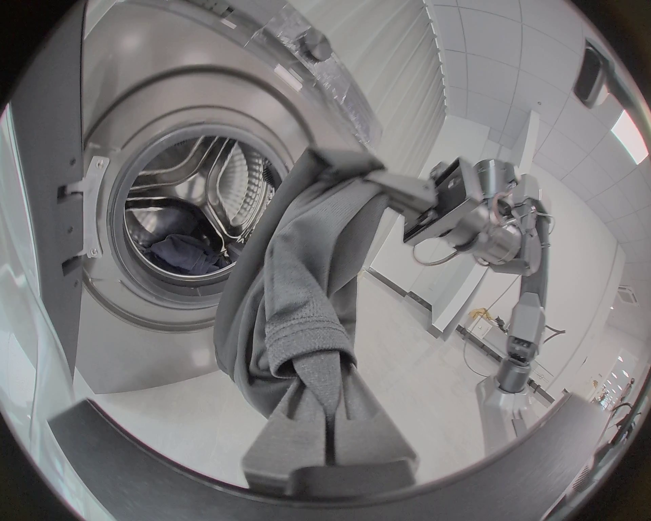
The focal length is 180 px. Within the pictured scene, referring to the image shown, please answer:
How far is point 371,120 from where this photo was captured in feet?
1.106

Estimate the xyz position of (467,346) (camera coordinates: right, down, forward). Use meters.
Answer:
(1.797, 1.097, 1.706)

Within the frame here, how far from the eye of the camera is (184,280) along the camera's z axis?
30.6 centimetres

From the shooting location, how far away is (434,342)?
1.457 m

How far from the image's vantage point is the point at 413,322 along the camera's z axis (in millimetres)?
1665

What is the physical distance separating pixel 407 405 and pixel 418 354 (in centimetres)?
57.1

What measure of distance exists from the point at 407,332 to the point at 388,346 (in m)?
0.449

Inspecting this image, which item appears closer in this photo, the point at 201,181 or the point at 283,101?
the point at 283,101

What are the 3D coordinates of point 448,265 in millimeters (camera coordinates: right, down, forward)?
(1754, 76, 2192)

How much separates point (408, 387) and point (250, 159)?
124.9cm

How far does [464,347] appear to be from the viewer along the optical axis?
1.685 meters

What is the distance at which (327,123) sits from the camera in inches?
10.79

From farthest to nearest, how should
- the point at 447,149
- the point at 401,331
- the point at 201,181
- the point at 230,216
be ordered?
the point at 447,149 → the point at 401,331 → the point at 230,216 → the point at 201,181

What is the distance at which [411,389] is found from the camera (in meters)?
0.745

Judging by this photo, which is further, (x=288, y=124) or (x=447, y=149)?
(x=447, y=149)

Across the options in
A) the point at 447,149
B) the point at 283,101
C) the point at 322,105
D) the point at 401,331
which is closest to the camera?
the point at 283,101

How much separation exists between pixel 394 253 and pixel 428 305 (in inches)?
37.51

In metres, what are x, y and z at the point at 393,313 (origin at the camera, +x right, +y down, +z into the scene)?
(0.664, 0.524, 1.616)

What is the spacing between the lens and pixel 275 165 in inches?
10.39

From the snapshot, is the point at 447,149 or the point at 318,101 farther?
the point at 447,149

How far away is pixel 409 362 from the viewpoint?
982 millimetres

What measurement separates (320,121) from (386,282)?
252.6cm

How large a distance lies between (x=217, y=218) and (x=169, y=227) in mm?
154
